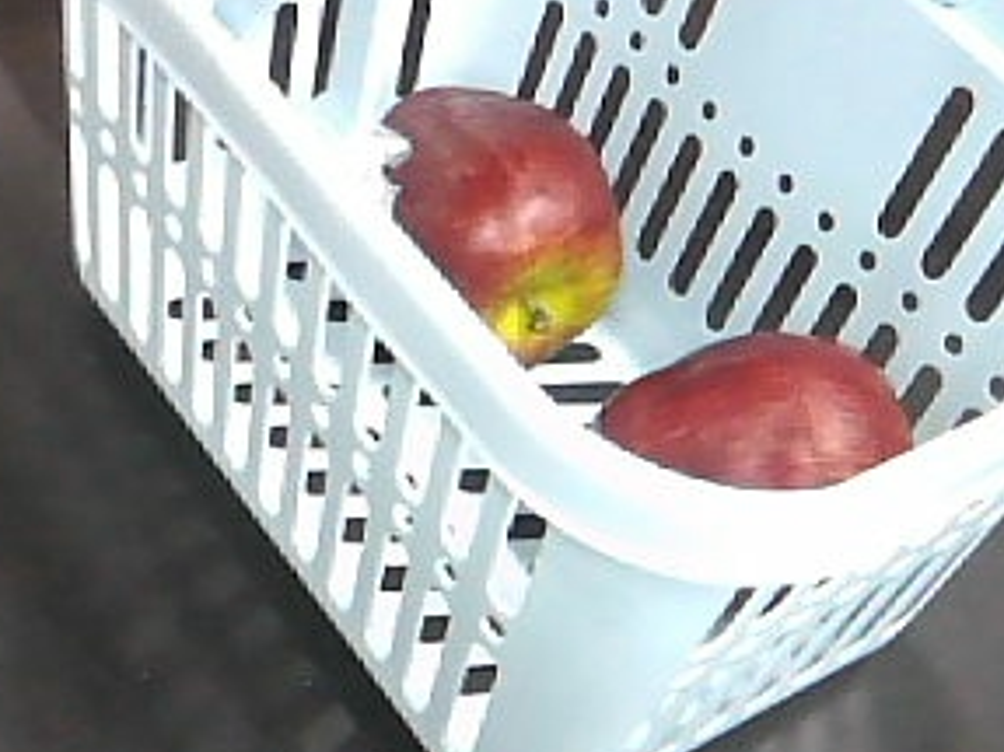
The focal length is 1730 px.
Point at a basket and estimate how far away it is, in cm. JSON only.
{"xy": [865, 138], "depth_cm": 44.5}
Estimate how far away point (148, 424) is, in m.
0.49
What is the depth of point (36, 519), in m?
0.46
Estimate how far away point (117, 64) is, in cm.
40.2
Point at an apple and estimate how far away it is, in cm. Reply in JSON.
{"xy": [502, 183], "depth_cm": 46.1}
